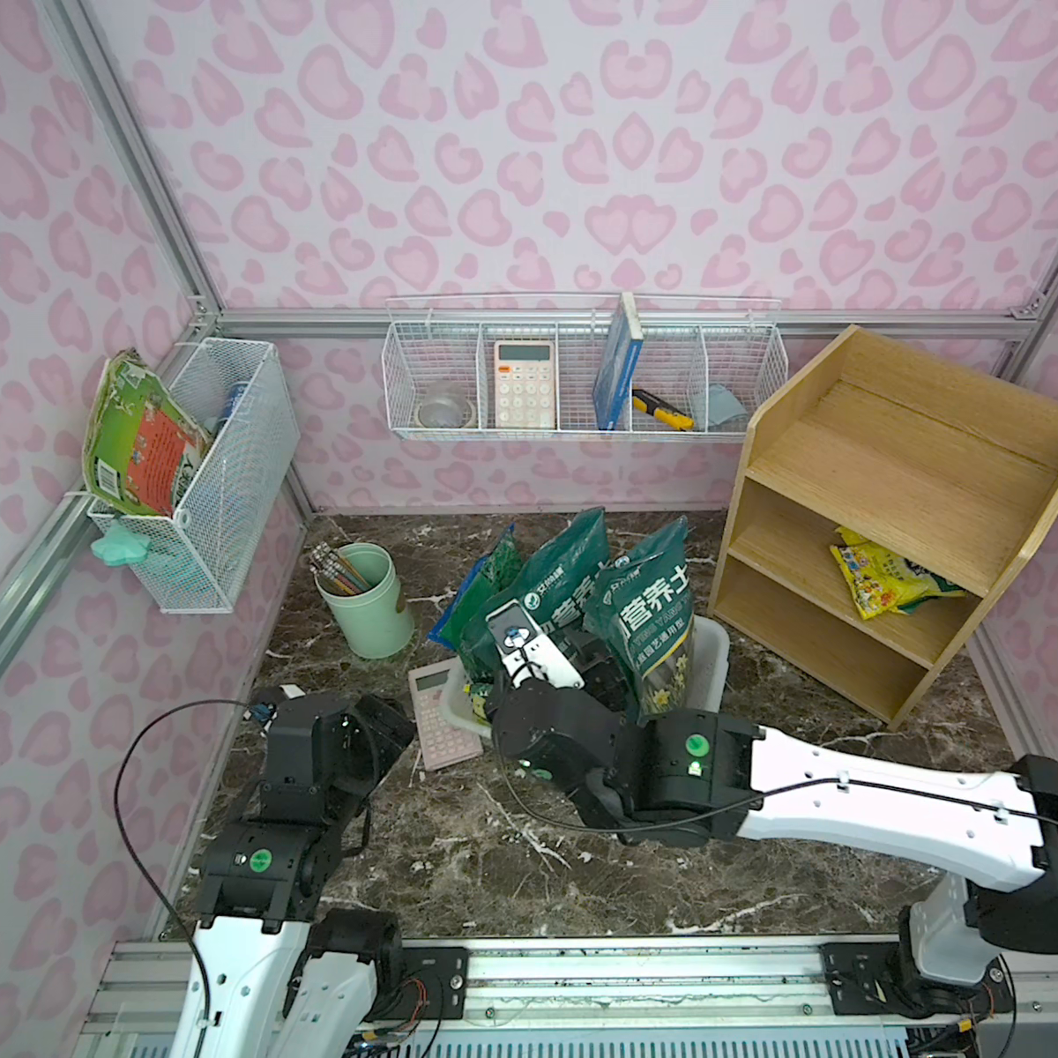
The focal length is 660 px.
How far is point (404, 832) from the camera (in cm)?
86.3
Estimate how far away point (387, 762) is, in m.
0.654
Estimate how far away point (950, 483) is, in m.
0.809
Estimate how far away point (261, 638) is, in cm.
111.9
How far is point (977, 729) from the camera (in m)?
0.949
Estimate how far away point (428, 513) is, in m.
1.239
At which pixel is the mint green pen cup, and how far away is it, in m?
(375, 622), 0.980 m
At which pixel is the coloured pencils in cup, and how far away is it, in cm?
(339, 576), 93.3 cm
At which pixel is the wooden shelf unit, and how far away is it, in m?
(887, 498), 0.795 m
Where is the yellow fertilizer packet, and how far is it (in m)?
(881, 581), 0.864 m
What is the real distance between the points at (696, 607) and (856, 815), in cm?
68.3
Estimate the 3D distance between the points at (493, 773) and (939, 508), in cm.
66.7
